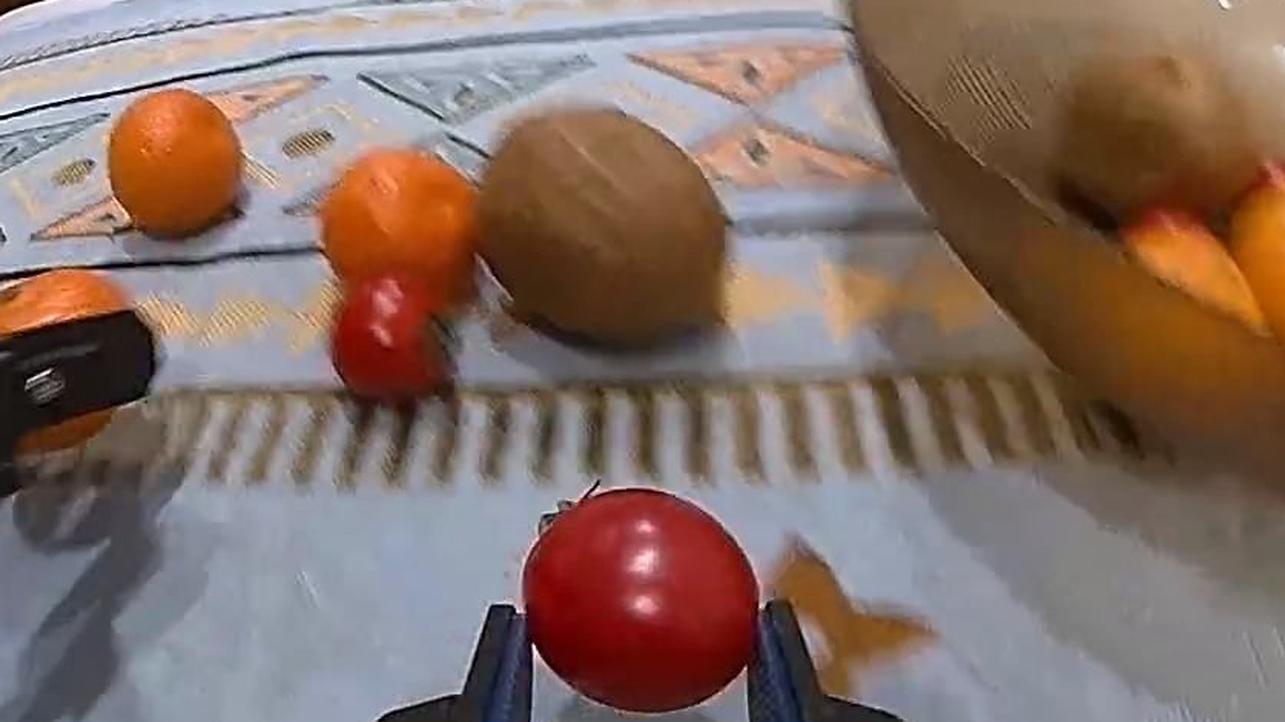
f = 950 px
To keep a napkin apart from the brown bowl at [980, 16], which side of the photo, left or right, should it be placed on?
left
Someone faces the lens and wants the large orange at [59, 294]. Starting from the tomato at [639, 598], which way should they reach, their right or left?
right
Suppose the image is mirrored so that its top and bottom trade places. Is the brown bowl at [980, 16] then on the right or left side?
right
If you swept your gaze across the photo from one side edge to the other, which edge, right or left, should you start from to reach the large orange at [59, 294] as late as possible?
right
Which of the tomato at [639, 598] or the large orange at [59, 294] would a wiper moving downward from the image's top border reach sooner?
the large orange
